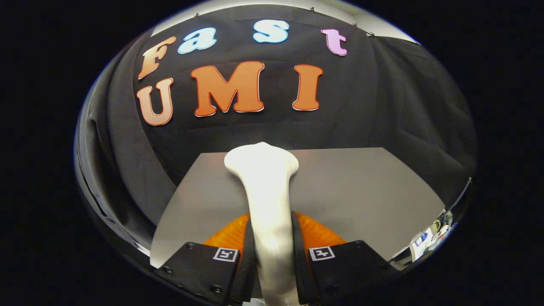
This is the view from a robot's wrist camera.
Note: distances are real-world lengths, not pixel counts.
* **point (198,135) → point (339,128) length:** 92.1 cm
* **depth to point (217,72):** 52.6 cm
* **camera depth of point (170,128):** 59.9 cm
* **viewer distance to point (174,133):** 61.9 cm
